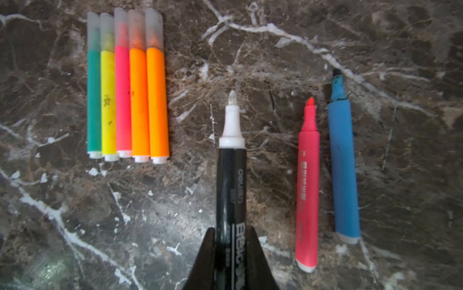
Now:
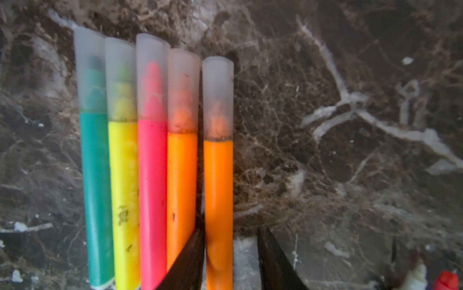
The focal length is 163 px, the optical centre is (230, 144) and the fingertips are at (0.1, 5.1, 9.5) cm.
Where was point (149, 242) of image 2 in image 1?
[119, 111]
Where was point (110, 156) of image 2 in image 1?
[101, 70]
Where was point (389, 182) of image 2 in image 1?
[256, 58]
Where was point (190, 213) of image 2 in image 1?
[142, 92]
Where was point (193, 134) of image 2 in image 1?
[142, 50]
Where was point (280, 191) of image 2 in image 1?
[196, 78]
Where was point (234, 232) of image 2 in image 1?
[173, 111]
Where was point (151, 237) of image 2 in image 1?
[121, 111]
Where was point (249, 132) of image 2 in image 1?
[175, 49]
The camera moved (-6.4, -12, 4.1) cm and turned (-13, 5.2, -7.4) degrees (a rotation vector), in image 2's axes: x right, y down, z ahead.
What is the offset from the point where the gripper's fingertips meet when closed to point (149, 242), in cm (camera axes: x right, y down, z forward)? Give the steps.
Match in image 1: (119, 111)
Lens distortion: small
Corrected for the turn = (119, 111) rotated by (13, -5.2, 7.4) degrees = (93, 48)
Disparity in y = 48 − 242 = -194 px
Pixels from centre = 48 − 144 = -96 px
Depth = (focal length × move down − pixels from centre × move ahead) ÷ disparity = (163 × (-12) − (-96) × 4.1) ÷ (-194) = (-1956 − (-393.6)) ÷ (-194) = -1562.4 ÷ (-194) = 8.1 cm
Right of the camera ≈ -4.1 cm
Down from the camera ≈ 4.6 cm
Offset = (right, down, depth) − fingertips = (-4.1, 4.6, 8.1) − (0.1, 5.1, 9.5) = (-4.2, -0.5, -1.4) cm
Between the fingers? maybe
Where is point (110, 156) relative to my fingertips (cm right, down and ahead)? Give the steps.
Match in image 1: (101, 70)
Lens distortion: small
Corrected for the turn = (101, 70) rotated by (13, -5.2, 7.4) degrees = (66, -13)
Disparity in y = -13 − 156 = -169 px
Pixels from centre = -13 − 144 = -157 px
Depth = (focal length × move down − pixels from centre × move ahead) ÷ disparity = (163 × (-12) − (-157) × 4.1) ÷ (-169) = (-1956 − (-643.7)) ÷ (-169) = -1312.3 ÷ (-169) = 7.8 cm
Right of the camera = (x − centre x) × depth ÷ focal length = (110 − 230) × 7.8 ÷ 163 = -5.7 cm
Down from the camera = (y − centre y) × depth ÷ focal length = (156 − 144) × 7.8 ÷ 163 = 0.6 cm
Offset = (right, down, depth) − fingertips = (-5.7, 0.6, 7.8) − (0.1, 5.1, 9.5) = (-5.8, -4.5, -1.7) cm
Between the fingers? no
